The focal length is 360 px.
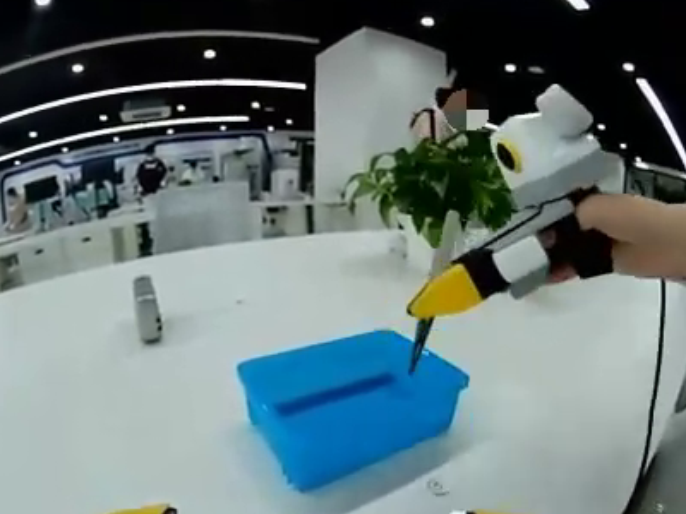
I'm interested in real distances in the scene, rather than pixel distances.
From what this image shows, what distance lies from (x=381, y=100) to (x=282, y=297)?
8.822 feet

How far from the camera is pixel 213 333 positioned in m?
0.47

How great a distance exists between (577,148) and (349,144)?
3.08m

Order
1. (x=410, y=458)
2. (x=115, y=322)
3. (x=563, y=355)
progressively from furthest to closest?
(x=115, y=322), (x=563, y=355), (x=410, y=458)

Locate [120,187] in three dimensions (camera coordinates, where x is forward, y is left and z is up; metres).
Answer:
(4.246, 2.971, 1.109)

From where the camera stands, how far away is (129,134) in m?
4.20

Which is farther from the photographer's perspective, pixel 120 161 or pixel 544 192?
pixel 120 161

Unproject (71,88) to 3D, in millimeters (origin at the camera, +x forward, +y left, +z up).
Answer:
(3081, 3095, 2264)

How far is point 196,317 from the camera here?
1.741 ft

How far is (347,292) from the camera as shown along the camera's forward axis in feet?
2.16

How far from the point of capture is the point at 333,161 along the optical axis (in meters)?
3.37

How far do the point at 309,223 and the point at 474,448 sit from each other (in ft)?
12.31

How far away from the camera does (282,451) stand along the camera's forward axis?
0.22 meters

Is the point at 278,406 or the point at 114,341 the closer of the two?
the point at 278,406

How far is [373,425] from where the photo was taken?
22.8 centimetres

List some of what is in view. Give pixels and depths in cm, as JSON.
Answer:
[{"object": "container", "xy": [349, 396], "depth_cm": 33.1}, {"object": "potted plant", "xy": [434, 184], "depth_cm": 68.2}]

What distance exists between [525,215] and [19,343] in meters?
0.72

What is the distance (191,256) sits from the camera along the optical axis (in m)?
0.97
